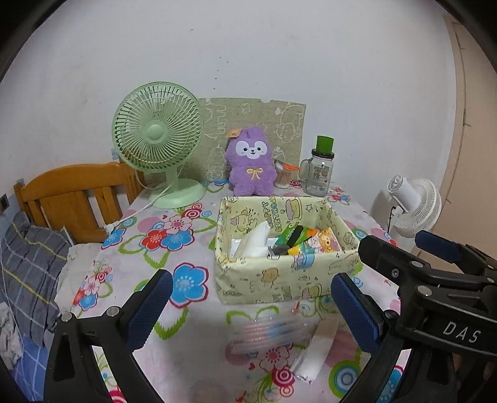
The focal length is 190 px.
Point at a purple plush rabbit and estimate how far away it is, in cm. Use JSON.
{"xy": [249, 153], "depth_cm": 51.3}
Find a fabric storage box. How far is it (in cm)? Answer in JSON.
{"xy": [268, 279], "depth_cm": 21.3}
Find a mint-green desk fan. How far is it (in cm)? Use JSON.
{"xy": [157, 125], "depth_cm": 32.1}
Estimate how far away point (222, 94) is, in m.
0.49
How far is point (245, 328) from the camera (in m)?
0.22
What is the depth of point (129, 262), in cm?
30.2
